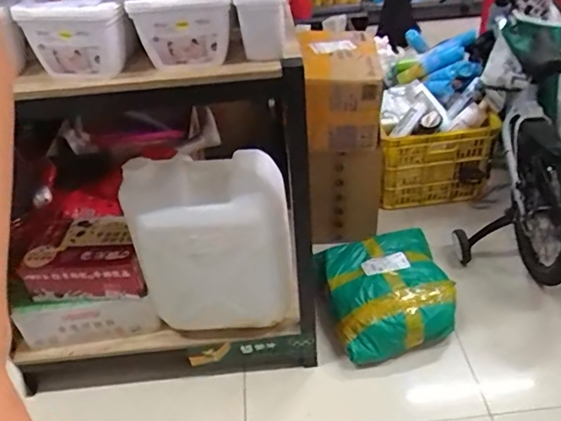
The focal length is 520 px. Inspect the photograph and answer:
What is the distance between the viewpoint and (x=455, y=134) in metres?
1.59

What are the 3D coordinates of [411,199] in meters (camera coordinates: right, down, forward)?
(0.452, -0.037, 1.781)

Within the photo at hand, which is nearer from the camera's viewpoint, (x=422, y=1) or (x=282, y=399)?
(x=282, y=399)

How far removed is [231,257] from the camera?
3.580 feet

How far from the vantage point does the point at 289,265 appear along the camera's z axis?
1.22m

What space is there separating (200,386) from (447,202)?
1000mm

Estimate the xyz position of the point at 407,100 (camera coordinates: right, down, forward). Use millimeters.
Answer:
(424, -368, 1714)

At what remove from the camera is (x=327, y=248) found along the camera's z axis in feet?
5.18

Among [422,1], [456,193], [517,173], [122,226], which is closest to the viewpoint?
[122,226]

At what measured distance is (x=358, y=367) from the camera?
1.34 metres

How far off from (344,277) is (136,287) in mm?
566

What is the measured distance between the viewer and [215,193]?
108.5 centimetres

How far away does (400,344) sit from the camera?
131.2 cm

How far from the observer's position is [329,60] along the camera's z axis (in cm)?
148.2

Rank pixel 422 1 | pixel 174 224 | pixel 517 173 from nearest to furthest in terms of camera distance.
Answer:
pixel 174 224, pixel 517 173, pixel 422 1

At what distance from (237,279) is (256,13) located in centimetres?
54.5

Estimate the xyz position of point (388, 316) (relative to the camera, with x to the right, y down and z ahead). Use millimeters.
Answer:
(272, 268, 1298)

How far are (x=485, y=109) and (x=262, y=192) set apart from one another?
94.4cm

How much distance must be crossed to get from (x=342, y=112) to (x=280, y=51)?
21.83 inches

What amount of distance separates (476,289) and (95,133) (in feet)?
4.01

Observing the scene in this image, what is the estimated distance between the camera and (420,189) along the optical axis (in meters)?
1.74

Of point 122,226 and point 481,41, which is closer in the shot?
point 122,226
